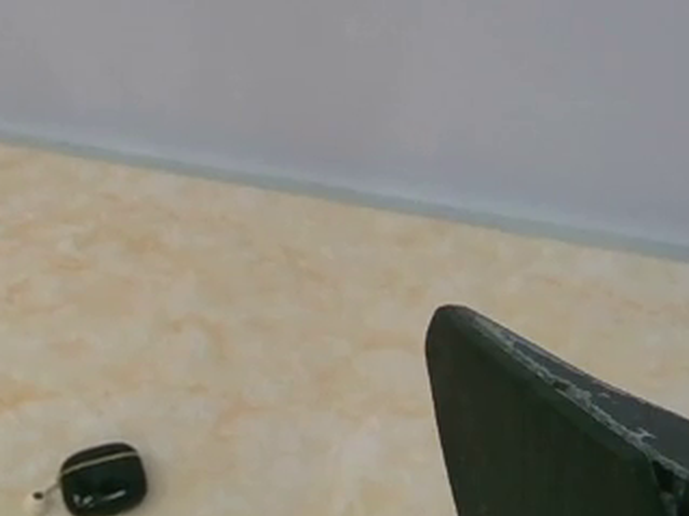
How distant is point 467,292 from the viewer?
0.72 meters

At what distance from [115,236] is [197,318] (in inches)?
4.26

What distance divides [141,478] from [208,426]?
0.07 meters

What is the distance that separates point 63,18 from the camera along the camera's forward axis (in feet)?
2.41

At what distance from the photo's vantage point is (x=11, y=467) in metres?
0.59

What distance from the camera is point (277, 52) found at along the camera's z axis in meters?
0.72

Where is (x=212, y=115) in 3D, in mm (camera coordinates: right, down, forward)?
(-113, -121, 781)

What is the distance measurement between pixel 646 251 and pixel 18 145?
535 mm

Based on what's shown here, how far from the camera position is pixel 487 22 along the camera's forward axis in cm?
67.8

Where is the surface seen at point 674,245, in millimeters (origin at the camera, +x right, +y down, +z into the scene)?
(252, -12, 786)

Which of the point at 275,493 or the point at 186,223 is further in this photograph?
the point at 186,223

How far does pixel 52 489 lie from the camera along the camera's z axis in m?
0.58

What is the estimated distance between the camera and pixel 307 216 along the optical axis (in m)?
0.77

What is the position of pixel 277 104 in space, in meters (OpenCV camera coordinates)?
(-0.056, -0.125, 0.761)

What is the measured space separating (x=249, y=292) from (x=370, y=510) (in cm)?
19.1

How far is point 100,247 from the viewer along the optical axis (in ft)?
2.38

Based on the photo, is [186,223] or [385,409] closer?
[385,409]

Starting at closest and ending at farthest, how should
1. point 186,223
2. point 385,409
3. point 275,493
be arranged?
point 275,493 < point 385,409 < point 186,223

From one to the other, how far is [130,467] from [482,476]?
1.579ft

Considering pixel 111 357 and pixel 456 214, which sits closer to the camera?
pixel 111 357

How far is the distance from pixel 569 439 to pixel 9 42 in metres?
0.75

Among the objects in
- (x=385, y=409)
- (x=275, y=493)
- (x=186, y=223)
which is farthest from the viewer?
(x=186, y=223)

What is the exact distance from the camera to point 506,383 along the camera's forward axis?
0.12 metres
